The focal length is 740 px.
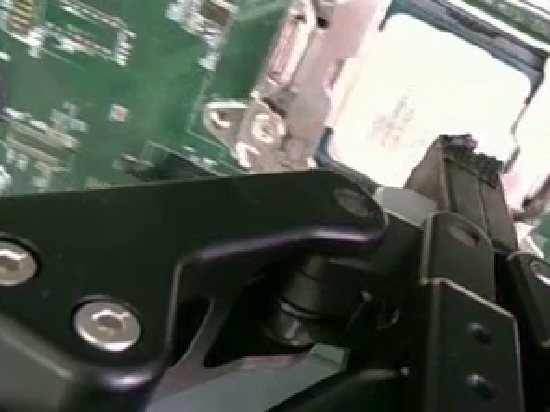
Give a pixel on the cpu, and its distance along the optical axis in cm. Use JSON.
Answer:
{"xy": [428, 101], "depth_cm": 18.0}

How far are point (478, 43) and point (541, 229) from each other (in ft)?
0.193

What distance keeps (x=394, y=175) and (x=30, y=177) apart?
0.343 feet

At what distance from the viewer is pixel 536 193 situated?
19.0 cm

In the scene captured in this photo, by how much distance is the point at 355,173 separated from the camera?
0.638ft

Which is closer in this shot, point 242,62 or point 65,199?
point 65,199

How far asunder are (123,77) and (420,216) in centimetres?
10.2

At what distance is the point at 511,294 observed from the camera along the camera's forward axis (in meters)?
0.116

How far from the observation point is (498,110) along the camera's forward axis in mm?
177

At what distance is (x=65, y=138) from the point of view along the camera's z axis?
21.4 centimetres

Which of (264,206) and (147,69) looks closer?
(264,206)

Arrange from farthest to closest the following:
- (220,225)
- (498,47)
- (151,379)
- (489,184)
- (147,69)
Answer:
(147,69) → (498,47) → (489,184) → (220,225) → (151,379)

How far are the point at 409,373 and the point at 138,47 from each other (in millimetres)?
136

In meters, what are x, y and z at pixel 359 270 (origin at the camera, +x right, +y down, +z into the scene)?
(0.013, 0.010, 0.111)

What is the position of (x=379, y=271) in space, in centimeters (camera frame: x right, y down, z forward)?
(1.6, 1.0, 11.3)

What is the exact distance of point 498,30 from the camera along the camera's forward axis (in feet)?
0.564

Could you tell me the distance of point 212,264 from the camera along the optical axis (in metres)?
0.094

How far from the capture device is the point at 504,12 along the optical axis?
170 mm
